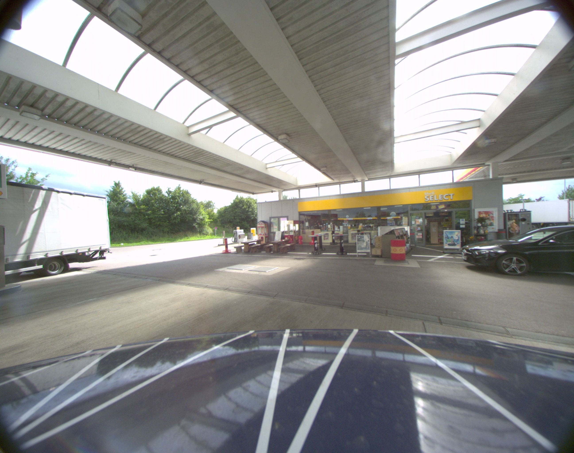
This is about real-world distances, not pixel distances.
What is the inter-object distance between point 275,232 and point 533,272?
15233mm

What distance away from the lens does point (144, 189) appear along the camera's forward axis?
98.1 feet

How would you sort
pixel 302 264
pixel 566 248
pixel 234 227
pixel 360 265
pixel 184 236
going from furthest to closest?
pixel 234 227 > pixel 184 236 > pixel 302 264 > pixel 360 265 > pixel 566 248

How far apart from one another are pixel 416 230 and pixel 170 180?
647 inches

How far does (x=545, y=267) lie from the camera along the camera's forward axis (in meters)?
5.57

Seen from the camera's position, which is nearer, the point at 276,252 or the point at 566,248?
the point at 566,248

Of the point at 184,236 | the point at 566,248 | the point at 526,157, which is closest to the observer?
the point at 566,248

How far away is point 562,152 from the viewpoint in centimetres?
1015

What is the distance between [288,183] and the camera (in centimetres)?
1541

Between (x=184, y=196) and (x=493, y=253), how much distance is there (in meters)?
35.5

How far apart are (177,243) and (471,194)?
2955 cm

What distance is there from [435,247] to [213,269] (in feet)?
43.9

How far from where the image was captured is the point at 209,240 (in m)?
29.6

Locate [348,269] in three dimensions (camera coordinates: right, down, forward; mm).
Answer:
(2368, 1605, 7927)

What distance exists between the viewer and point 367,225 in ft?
73.2

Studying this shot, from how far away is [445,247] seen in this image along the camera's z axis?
10311 mm

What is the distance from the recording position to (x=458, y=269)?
25.0 ft

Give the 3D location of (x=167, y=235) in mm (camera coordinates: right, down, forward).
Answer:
(-17683, 1000, 29580)

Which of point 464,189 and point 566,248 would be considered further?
point 464,189

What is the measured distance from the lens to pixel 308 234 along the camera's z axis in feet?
56.3

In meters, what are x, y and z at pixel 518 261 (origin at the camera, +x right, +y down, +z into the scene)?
(6.68, 0.95, 5.85)

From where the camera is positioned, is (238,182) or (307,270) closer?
(307,270)

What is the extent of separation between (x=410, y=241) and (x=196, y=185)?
14392 millimetres
